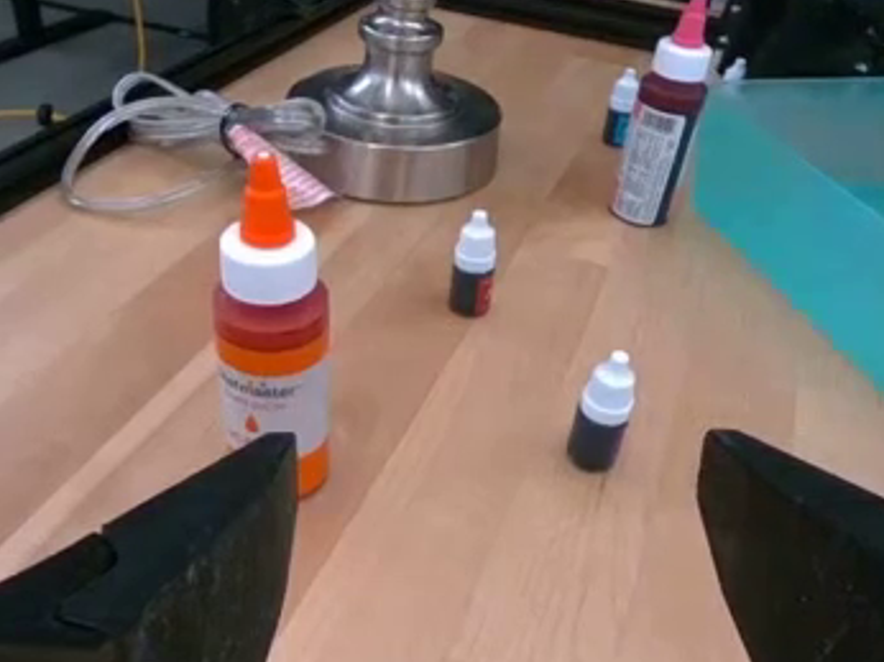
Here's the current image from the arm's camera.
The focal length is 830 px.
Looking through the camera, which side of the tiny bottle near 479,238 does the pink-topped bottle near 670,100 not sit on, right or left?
Left
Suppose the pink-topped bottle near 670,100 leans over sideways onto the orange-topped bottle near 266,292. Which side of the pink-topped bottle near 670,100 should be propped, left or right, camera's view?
Left
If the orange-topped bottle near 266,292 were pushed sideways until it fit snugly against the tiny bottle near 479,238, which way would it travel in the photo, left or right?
Right
